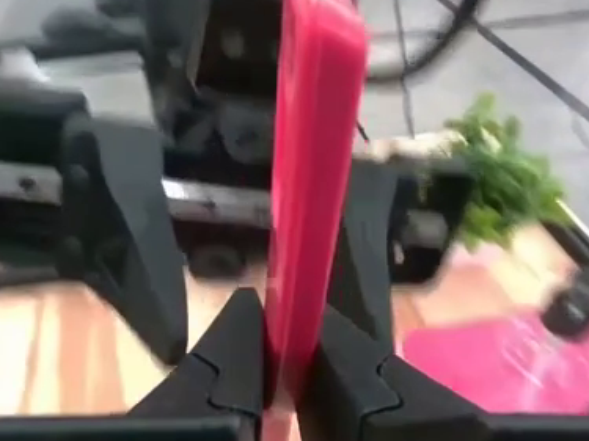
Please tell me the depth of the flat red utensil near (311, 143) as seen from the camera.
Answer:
roughly 2.5 inches
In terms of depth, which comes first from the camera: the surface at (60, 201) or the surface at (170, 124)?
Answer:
the surface at (60, 201)
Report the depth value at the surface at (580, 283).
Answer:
roughly 13.6 inches
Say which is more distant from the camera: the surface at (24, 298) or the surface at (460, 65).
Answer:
the surface at (460, 65)
